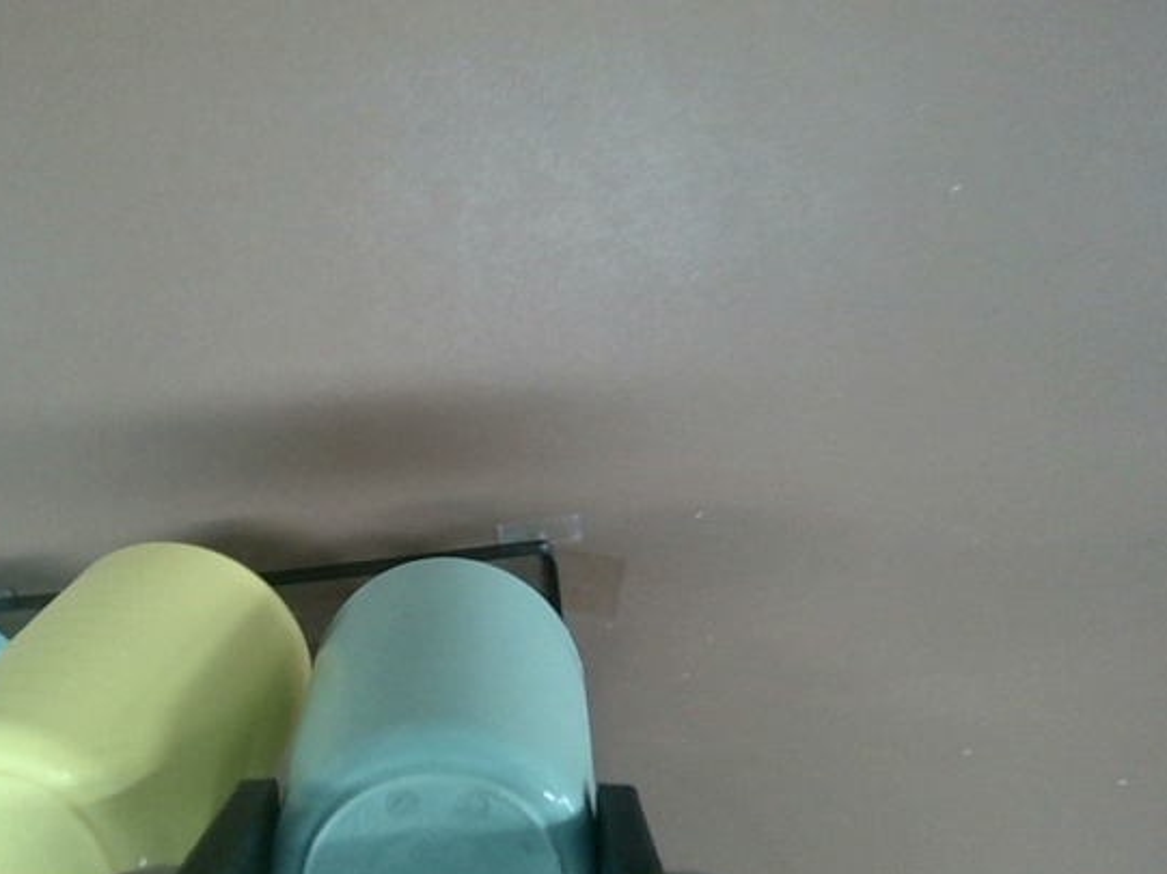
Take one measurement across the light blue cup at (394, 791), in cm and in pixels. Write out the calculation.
Actual size ≈ 5.2 cm
Edges: (287, 791), (592, 791)
Size in the image = 592 - 287 = 305 px
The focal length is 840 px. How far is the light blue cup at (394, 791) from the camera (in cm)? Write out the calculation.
Distance = focal length · actual size / size in the image = 840 · 5.2 / 305 = 14.3 cm
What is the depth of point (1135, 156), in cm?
27.7
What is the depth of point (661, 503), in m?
0.302
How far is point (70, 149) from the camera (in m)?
0.267
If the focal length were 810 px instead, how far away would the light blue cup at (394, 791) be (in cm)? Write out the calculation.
Distance = focal length · actual size / size in the image = 810 · 5.2 / 305 = 13.8 cm
